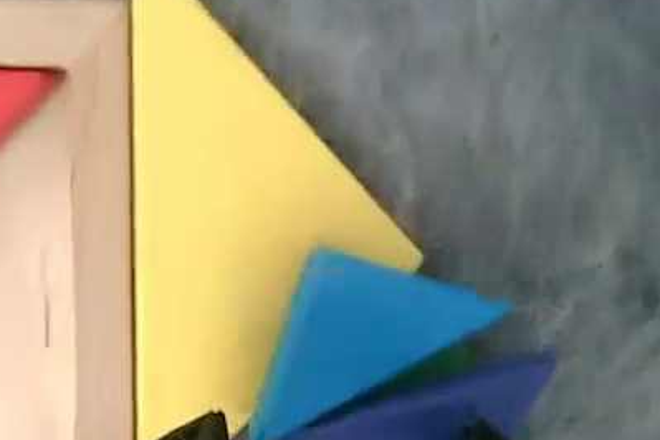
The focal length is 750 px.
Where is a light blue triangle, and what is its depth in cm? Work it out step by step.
Pixel: (363, 336)
Edge pixels: (315, 251), (384, 383)
Size in the image = √((384 - 315)² + (383 - 251)²) = 149 px
Actual size ≈ 2.6 cm
Depth = focal length · actual size / size in the image = 750 · 2.6 / 149 = 13.1 cm
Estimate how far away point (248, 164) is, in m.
0.130
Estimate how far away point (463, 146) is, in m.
0.134
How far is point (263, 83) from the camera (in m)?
0.127
